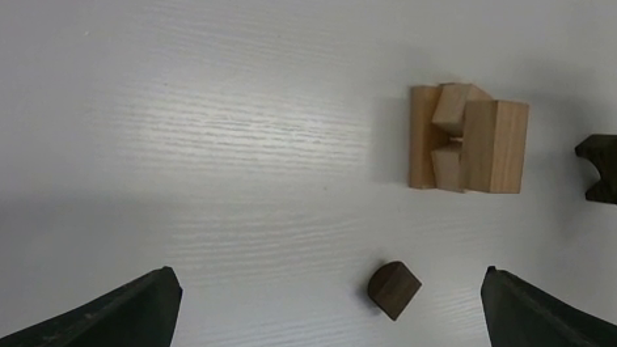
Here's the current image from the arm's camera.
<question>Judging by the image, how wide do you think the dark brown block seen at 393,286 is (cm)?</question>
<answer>3.4 centimeters</answer>
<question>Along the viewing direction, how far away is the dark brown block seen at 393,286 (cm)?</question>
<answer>37.0 centimeters</answer>
